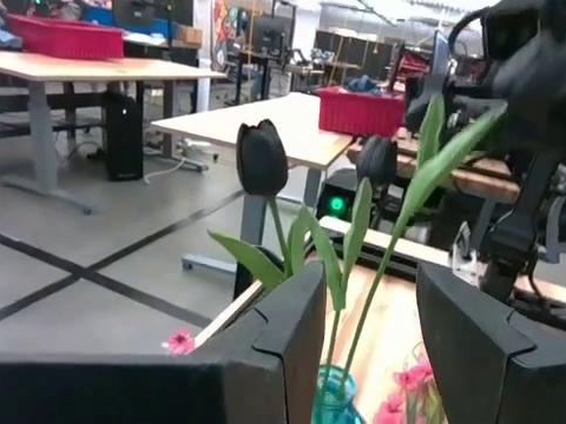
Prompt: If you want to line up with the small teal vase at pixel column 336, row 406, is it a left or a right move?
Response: Left, as far as I can tell.

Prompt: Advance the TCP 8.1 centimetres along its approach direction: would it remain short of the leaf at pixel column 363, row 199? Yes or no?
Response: yes

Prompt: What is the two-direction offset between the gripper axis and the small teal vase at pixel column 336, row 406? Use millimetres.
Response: It's 14 millimetres to the left and 199 millimetres down.

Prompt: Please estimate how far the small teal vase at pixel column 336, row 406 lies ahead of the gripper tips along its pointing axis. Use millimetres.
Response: 143 millimetres in the pointing direction.

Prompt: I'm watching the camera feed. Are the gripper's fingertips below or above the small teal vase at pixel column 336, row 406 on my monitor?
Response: The gripper's fingertips appear above the small teal vase at pixel column 336, row 406 in the photo.

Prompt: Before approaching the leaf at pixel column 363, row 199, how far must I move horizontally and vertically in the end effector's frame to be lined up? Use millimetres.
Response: To line the gripper up with the leaf at pixel column 363, row 199 in its own frame, it should move 8 millimetres to the right and 40 millimetres down.

